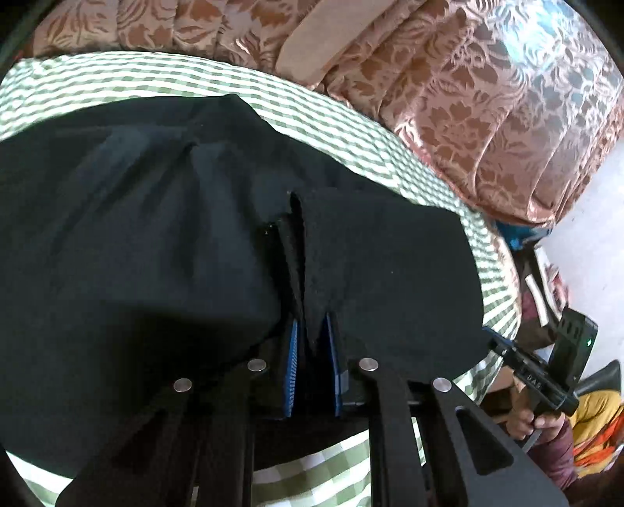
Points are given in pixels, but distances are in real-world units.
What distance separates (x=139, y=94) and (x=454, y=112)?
57.4cm

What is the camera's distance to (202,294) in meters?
0.11

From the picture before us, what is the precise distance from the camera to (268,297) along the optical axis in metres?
0.13

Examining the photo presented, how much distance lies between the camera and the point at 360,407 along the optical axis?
6.3 cm

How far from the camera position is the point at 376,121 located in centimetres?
48.2

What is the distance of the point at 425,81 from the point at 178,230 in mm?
519

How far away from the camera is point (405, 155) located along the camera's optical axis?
1.540 feet

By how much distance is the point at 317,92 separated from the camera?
0.39 m

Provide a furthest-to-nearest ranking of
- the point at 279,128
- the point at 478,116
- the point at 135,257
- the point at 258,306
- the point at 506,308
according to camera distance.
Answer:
1. the point at 506,308
2. the point at 478,116
3. the point at 279,128
4. the point at 258,306
5. the point at 135,257

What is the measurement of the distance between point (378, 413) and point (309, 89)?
474 millimetres

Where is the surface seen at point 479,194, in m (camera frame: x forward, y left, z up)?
(0.568, -0.496, 0.199)

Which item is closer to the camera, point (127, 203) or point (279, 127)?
point (127, 203)

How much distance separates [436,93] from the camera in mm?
381

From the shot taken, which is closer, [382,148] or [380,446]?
[380,446]

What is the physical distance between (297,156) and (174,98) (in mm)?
113

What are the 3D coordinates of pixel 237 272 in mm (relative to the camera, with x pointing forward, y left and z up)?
(128, 41, -6)

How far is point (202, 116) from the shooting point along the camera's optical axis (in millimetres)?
141

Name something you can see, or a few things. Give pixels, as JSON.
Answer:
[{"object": "pale wall", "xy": [597, 218]}]
